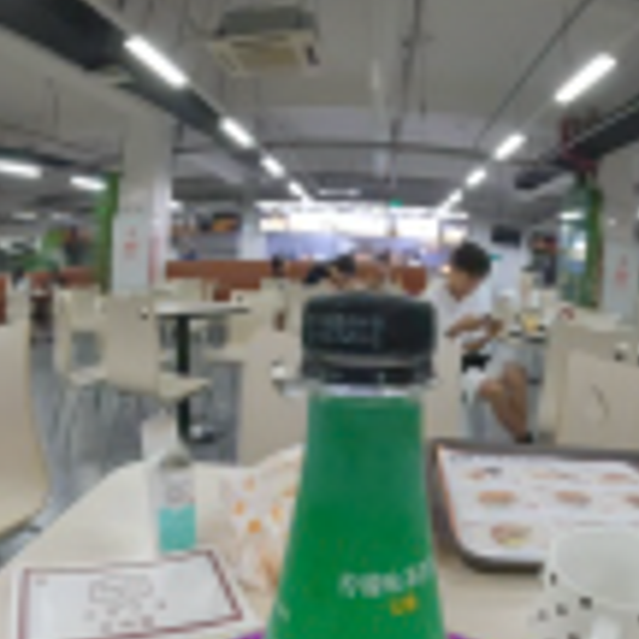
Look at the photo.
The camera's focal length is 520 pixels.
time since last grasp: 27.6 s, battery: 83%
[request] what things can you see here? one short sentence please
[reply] there's a green bottle with a black cap, a tray, a white cup, some tables and chairs, and a few people.
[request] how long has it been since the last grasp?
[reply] 27.6 seconds
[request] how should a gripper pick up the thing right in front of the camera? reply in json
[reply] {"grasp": "around the narrower upper part, just below the cap", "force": "gentle but firm", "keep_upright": true}
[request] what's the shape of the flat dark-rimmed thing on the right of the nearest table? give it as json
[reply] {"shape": "rectangle with rounded corners"}
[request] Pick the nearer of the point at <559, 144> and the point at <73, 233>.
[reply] point at <559, 144>
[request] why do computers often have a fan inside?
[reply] the fan moves air over hot parts like the processor so they don't overheat.
